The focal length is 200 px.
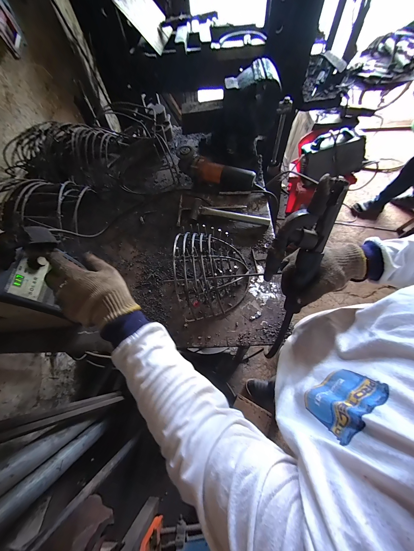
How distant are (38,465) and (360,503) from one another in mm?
1049

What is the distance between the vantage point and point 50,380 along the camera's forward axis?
0.932 metres

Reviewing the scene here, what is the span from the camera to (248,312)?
19.64 inches

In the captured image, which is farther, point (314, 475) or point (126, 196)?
point (126, 196)

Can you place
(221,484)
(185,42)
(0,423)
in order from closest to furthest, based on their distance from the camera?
(221,484)
(0,423)
(185,42)

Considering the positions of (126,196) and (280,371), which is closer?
(280,371)

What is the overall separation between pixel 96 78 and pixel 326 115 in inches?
58.45

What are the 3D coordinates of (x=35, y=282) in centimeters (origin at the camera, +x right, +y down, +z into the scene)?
(-33.1, 1.4, 39.5)

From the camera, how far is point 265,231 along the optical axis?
0.608 metres

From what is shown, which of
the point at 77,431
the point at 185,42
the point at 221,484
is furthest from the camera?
the point at 185,42

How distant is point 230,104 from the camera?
0.665 m

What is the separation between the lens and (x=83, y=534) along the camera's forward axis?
604mm

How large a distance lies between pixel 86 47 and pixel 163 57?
475mm

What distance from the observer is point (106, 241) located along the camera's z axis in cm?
63.4

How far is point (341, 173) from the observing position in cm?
144.5

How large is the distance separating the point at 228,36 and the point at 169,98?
0.885 meters

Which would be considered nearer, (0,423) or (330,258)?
(330,258)

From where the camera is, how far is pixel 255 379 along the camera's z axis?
1.196m

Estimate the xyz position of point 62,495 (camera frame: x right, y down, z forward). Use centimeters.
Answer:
(-68.4, 104.4, 96.7)

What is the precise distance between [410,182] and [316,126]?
756 millimetres

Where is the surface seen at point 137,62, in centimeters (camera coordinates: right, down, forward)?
(-37.6, -115.7, 110.8)

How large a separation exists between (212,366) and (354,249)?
108.7 centimetres

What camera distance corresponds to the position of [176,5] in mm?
1356
